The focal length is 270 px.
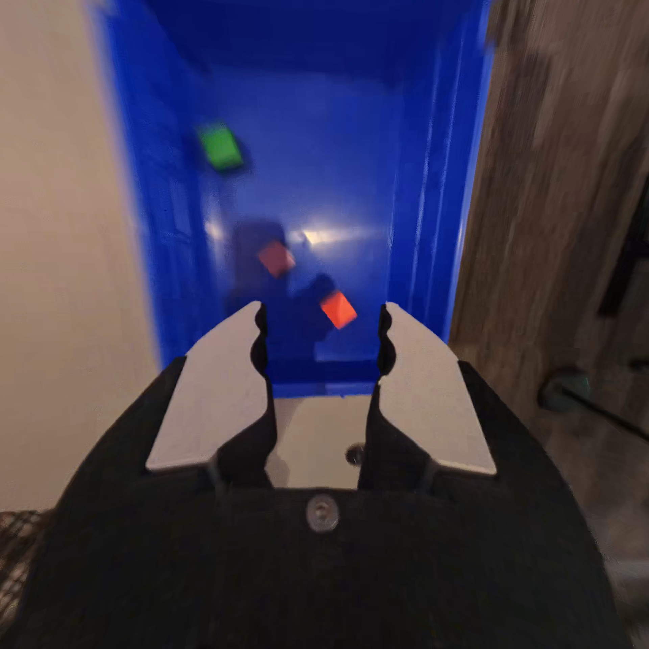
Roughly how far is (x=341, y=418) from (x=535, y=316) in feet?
4.059

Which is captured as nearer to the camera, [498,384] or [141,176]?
[141,176]

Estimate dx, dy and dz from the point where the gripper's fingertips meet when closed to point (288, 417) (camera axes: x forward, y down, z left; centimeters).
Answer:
(19.3, 12.5, 4.4)

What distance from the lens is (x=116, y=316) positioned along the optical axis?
0.278m

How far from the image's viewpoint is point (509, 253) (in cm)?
108.6

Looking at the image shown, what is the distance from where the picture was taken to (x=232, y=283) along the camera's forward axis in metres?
0.279

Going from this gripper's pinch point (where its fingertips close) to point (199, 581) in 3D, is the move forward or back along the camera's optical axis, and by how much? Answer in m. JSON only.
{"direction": "back", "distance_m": 0.102}

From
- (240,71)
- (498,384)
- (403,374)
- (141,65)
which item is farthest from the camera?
(498,384)

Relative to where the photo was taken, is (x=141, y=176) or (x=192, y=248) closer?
(x=141, y=176)

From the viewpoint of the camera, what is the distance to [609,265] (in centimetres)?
114.8

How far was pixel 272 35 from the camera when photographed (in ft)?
0.621

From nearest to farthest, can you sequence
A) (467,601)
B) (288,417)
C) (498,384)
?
(467,601)
(288,417)
(498,384)

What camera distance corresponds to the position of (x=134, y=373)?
0.976 feet

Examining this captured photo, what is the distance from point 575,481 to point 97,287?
2.203m

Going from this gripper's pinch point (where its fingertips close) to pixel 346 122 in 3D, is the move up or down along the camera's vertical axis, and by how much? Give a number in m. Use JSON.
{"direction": "up", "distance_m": 0.174}

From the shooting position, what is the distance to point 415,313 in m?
0.249

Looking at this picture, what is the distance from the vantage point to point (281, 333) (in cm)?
30.1

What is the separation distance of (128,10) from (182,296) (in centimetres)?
16.5

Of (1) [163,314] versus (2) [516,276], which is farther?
(2) [516,276]

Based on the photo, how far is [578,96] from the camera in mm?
941

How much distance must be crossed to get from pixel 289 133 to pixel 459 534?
0.957ft

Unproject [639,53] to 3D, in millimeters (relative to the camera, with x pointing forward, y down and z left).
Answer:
(920, -915, -1063)

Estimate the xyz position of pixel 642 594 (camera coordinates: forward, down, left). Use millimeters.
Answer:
(1868, 1849, -2181)

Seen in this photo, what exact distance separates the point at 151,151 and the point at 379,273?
21.4 centimetres

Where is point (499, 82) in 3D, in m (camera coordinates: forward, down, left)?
(0.904, -0.804, -0.581)

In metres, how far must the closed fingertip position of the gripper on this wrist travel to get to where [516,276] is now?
1.268

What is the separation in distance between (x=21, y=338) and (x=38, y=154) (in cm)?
17.6
